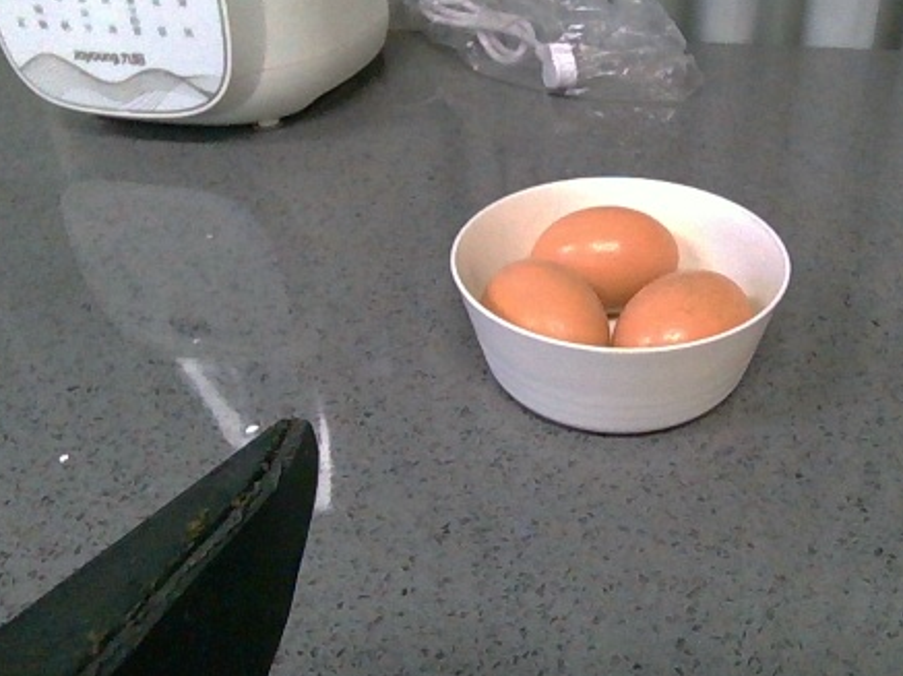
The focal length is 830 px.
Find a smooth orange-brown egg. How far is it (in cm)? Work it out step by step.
Location: (689, 304)
Endpoints: (616, 323), (742, 292)
Size in pixels = √((742 - 616)² + (323 - 292)²) = 130 px
Real size ≈ 4.4 cm
Depth = focal length · real size / size in pixels = 830 · 4.4 / 130 = 28.1 cm
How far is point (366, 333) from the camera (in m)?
0.327
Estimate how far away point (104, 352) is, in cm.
31.5
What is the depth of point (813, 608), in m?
0.219
